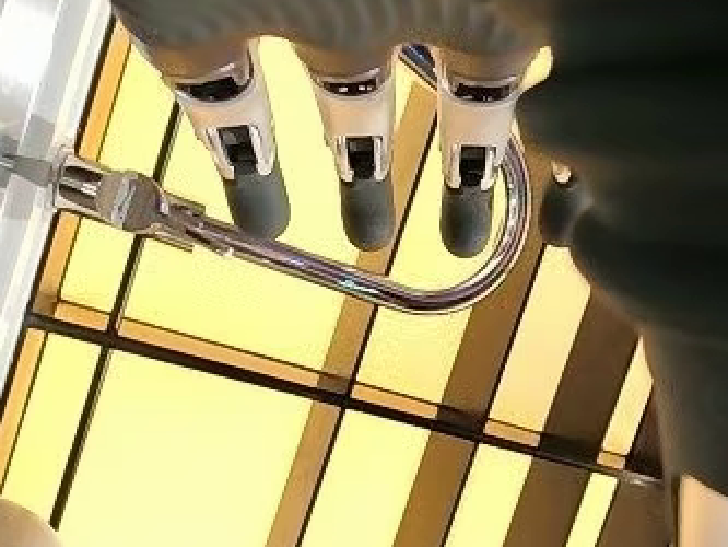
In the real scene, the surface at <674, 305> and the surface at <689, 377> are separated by 0.4 inches, point to point.
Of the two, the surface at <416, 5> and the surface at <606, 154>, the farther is the surface at <416, 5>.
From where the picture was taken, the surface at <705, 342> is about 2.5 inches away.
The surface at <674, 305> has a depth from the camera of 2.5 inches.
